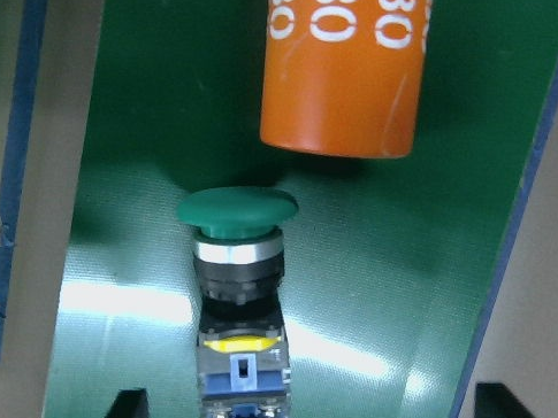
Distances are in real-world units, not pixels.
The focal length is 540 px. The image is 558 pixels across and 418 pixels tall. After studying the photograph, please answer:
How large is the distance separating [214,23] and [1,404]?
0.220 meters

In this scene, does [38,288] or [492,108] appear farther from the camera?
[38,288]

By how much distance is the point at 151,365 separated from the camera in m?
0.193

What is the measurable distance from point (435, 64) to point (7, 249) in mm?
206

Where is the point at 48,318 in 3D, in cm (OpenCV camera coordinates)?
(-11.2, 5.4, 25.9)

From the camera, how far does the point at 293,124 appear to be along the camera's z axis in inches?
5.63

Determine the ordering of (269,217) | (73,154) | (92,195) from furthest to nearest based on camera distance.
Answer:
(73,154)
(92,195)
(269,217)

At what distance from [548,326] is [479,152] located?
0.477 ft

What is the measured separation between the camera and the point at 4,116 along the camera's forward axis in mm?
237

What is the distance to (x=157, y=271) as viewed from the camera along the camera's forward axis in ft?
0.609

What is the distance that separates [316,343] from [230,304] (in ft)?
0.158

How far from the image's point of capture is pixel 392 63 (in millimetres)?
138

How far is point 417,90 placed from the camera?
147 mm

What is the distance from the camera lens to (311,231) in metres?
0.186

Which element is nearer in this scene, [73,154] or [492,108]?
[492,108]

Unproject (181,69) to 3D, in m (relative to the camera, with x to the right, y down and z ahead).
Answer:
(-0.032, -0.045, 0.172)

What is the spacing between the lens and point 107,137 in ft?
0.574

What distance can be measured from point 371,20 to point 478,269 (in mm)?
101

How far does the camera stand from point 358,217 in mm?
185

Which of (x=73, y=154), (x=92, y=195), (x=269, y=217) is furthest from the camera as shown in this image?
(x=73, y=154)

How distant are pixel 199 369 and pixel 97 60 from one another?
0.102m

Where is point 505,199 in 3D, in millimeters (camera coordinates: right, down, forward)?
(78, -3, 185)

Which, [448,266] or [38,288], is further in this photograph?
[38,288]
